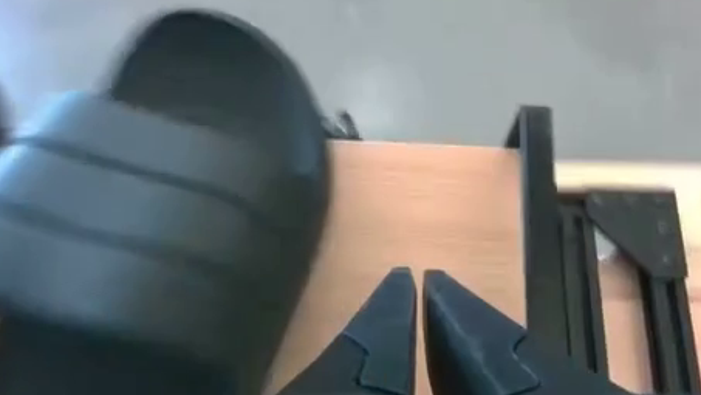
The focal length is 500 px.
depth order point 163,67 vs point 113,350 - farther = Point 163,67.
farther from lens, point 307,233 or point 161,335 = Point 307,233.
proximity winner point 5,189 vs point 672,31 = Point 5,189.
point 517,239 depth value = 189 mm.
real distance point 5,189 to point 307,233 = 89 mm.
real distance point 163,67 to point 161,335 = 107 mm.
